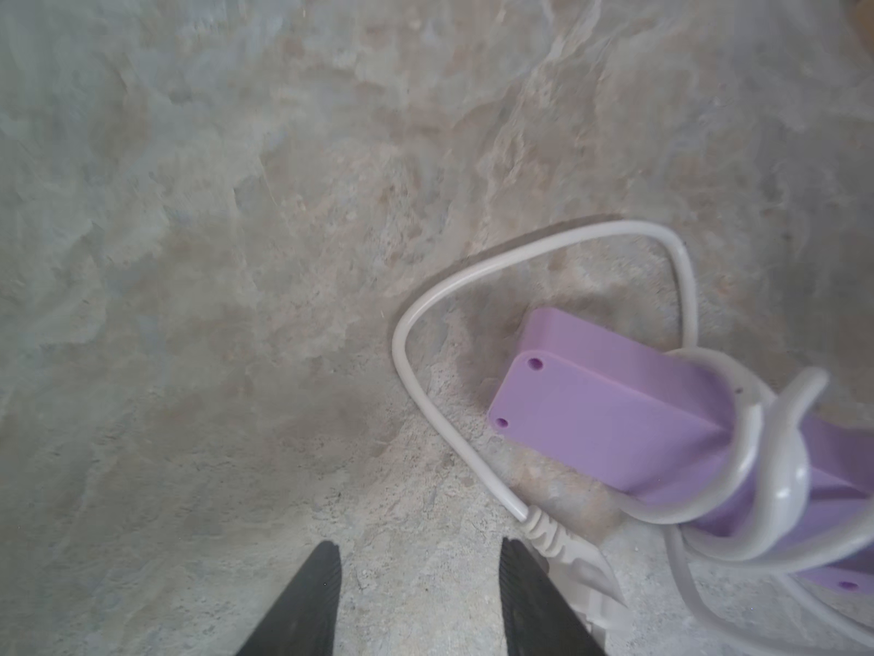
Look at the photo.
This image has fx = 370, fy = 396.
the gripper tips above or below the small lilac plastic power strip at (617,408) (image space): below
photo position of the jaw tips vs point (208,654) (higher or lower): higher
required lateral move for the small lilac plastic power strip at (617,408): right
